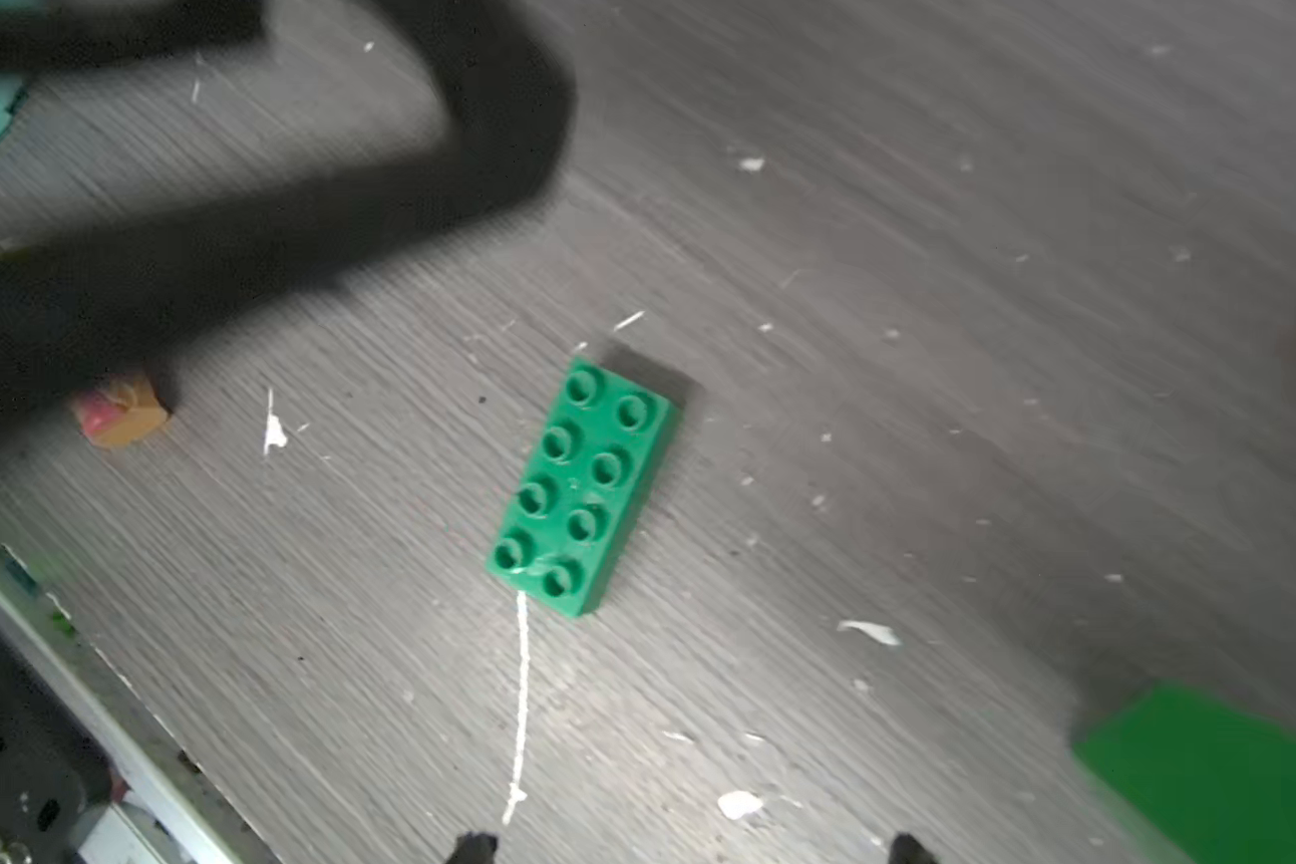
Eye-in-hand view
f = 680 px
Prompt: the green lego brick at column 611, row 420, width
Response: ~34 millimeters.

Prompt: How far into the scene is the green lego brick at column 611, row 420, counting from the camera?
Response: ~187 millimeters.

